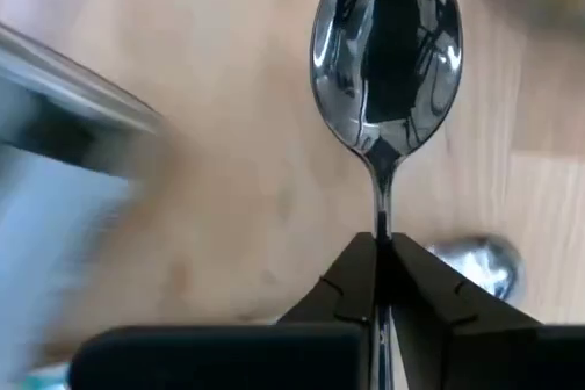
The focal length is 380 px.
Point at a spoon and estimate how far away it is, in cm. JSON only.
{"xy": [385, 48], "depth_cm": 9.7}
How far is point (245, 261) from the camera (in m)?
0.135
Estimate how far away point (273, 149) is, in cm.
13.6
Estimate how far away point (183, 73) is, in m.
0.134
